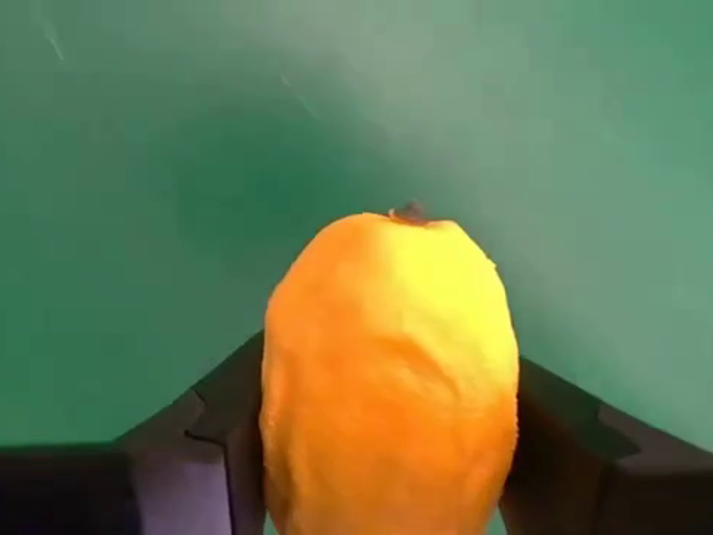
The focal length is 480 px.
<question>What's the length of the vector from the spot at pixel (320, 95) to the yellow lemon seen at (391, 373)? Round it. Answer in a sentence.</question>
<answer>The vector from the spot at pixel (320, 95) to the yellow lemon seen at (391, 373) has a length of 0.12 m.</answer>
<question>please estimate depth for the yellow lemon seen at (391, 373)
Round it. Answer in a sentence.</question>
<answer>The z-distance from the camera to the yellow lemon seen at (391, 373) is 0.07 m.</answer>
<question>Check which of the spot at pixel (427, 338) and the spot at pixel (143, 24) is farther from the camera. Answer in a sentence.</question>
<answer>Between the spot at pixel (427, 338) and the spot at pixel (143, 24), the more distant from the lens is the spot at pixel (143, 24).</answer>
